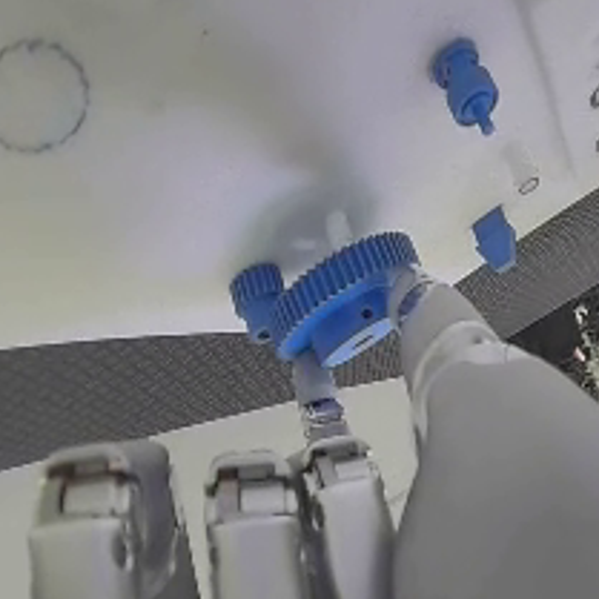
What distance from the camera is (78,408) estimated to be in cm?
18.5

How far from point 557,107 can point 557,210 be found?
10.0 cm

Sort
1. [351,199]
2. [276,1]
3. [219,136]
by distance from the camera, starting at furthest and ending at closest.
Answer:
[351,199] > [219,136] > [276,1]

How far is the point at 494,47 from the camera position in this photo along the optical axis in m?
0.10

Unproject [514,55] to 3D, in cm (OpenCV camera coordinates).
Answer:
(5.7, -6.1, 9.8)

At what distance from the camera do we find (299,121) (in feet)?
0.34

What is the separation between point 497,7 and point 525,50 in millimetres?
20

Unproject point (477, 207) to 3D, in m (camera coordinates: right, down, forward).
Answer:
(0.082, -0.038, 0.173)

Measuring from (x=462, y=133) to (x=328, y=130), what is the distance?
0.165 feet

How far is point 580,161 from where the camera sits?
152 mm

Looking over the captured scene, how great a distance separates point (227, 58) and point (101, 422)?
18.3 centimetres

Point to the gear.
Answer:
(348,296)

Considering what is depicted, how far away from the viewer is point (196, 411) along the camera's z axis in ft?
0.85

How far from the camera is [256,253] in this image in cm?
14.6

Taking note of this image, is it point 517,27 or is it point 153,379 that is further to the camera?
point 153,379

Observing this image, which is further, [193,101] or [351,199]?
[351,199]

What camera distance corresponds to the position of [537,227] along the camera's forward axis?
8.51 inches

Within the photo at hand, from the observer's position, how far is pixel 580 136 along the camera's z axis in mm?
134
